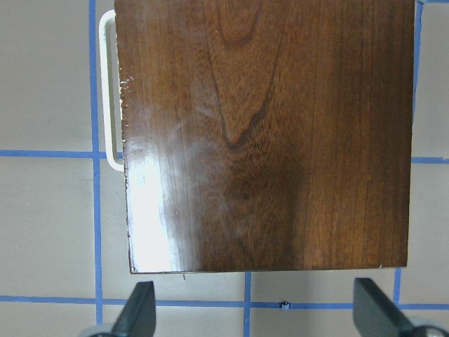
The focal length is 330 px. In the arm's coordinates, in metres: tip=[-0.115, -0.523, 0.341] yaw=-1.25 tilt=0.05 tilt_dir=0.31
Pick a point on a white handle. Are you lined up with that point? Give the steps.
White handle: pixel (108, 19)
Where the gripper would land: (241, 222)
Offset right in the picture ≈ -0.132 m
Offset up in the picture ≈ 0.204 m
Picture right, in the arm's axes = (cos(yaw), sin(yaw)) = (cos(-1.25), sin(-1.25)) = (0.315, -0.949)
Picture up, in the arm's axes = (-sin(yaw), cos(yaw)) = (0.949, 0.315)
Move = offset right · picture right + offset up · picture up = -0.132 · (0.315, -0.949) + 0.204 · (0.949, 0.315) = (0.152, 0.190) m
New position = tip + move = (-0.115, -0.523) + (0.152, 0.190) = (0.037, -0.333) m
Distance to move = √(0.152² + 0.190²) = 0.243 m
Lined up (within 0.02 m)? 0.243 ≥ 0.02, so no
